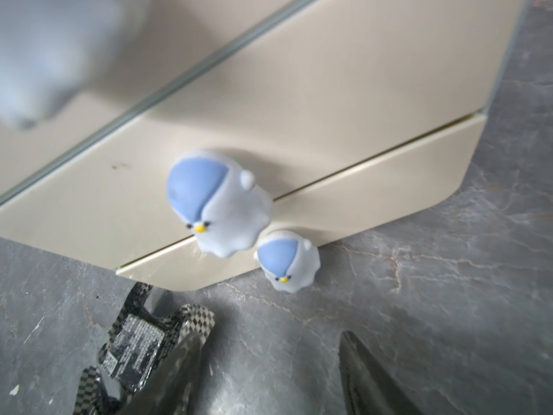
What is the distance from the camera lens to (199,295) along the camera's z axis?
0.523 feet

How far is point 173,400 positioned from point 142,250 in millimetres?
65

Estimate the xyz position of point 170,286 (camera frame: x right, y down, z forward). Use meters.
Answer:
(-0.067, 0.046, 0.145)

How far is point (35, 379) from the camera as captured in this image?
188mm

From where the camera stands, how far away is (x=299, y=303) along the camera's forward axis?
129 millimetres

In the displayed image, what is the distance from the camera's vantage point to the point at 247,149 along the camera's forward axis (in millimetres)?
72

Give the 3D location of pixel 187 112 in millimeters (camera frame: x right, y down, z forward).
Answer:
(-23, -23, 59)

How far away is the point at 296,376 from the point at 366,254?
0.219ft

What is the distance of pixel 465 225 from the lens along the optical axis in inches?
4.59

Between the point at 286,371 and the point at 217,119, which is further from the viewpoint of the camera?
the point at 286,371

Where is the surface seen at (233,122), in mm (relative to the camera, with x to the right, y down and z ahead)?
(-12, -22, 64)

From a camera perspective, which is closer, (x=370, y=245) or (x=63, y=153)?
(x=63, y=153)

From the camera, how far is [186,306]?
0.145 meters

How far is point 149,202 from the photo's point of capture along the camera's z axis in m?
0.083

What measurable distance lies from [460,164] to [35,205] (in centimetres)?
15.7

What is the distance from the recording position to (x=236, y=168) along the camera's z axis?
0.222 feet

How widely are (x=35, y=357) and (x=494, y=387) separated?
31.9 cm

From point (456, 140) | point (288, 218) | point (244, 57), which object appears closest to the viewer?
point (244, 57)

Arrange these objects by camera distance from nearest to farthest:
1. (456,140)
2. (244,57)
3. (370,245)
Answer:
(244,57), (456,140), (370,245)

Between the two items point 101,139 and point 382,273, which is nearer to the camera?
point 101,139

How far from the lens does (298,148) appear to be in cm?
7.5

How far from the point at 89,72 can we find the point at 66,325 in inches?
9.90

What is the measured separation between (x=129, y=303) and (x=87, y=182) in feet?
0.385
